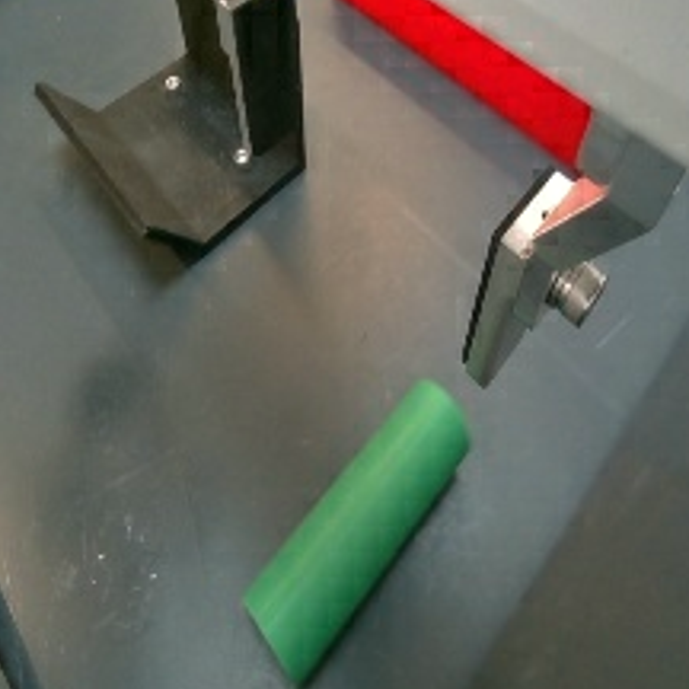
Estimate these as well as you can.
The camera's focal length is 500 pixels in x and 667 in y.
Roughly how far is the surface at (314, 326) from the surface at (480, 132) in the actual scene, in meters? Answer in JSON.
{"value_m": 0.158}
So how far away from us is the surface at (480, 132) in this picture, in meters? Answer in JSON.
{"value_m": 0.325}
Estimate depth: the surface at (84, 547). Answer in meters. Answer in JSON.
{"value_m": 0.214}
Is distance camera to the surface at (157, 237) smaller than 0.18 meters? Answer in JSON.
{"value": false}
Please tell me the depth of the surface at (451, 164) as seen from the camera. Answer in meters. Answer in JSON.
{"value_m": 0.312}
